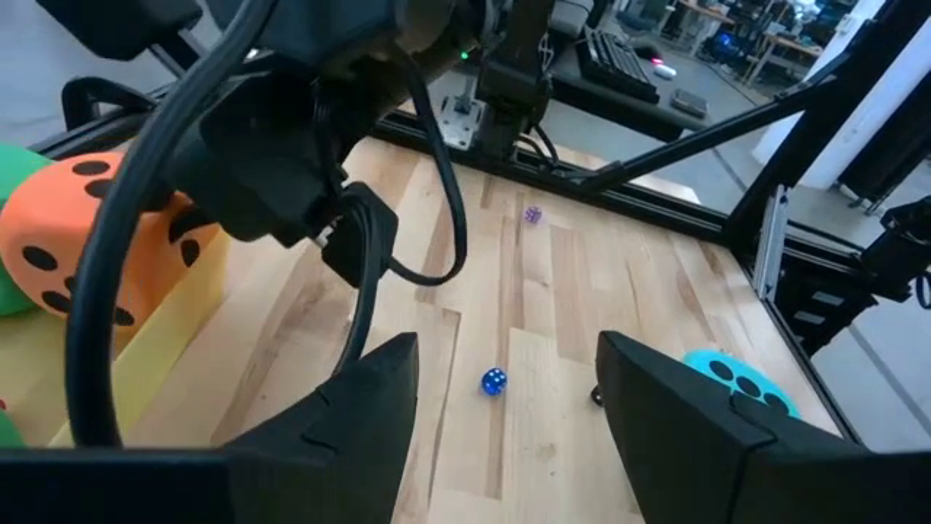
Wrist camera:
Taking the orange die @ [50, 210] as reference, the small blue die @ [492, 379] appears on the right side in the photo.
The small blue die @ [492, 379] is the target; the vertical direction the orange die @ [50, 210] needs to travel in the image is down.
